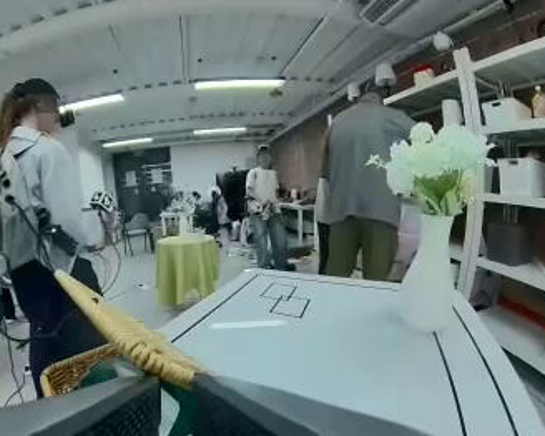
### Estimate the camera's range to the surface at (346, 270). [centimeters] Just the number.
162.7

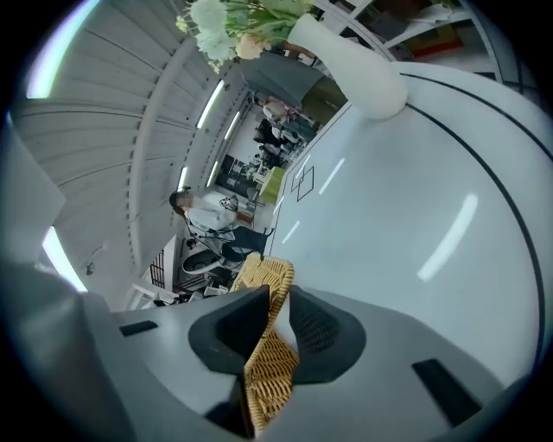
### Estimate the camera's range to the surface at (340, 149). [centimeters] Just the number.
25.5

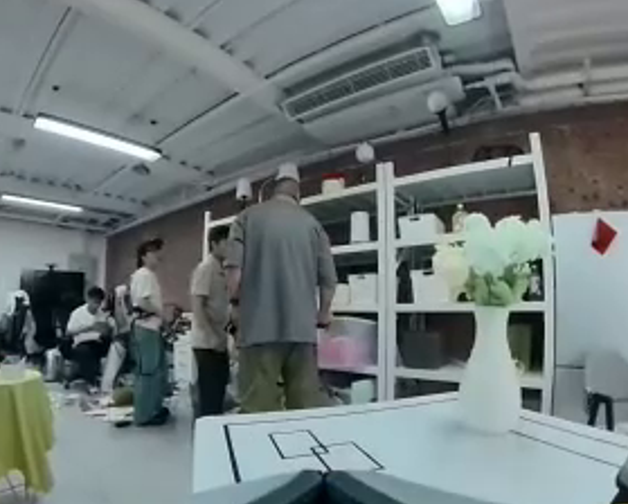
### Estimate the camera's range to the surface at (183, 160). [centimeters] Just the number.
438.9

